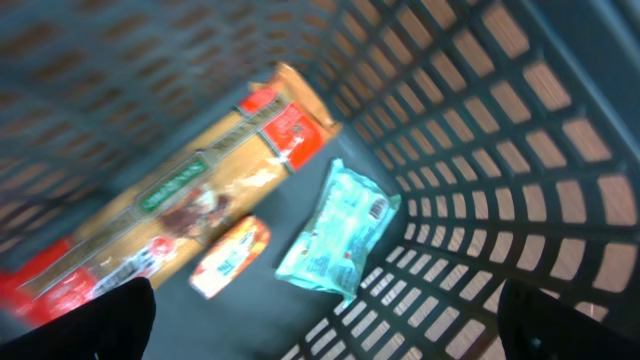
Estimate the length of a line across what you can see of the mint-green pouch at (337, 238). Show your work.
Physical span ≈ 12.3 cm
Edge pixels: (312, 289), (369, 179)
Span in the image = √((369 − 312)² + (289 − 179)²) = 124 px
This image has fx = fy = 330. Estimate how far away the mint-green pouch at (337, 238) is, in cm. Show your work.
Distance from the camera = focal length × physical span ÷ span in the image = 330 × 12.3 ÷ 124 = 32.7 cm
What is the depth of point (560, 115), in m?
0.16
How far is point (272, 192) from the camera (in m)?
0.34
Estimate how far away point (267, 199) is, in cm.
33.4
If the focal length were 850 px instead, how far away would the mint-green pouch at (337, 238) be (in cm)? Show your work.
Distance from the camera = focal length × physical span ÷ span in the image = 850 × 12.3 ÷ 124 = 84.3 cm
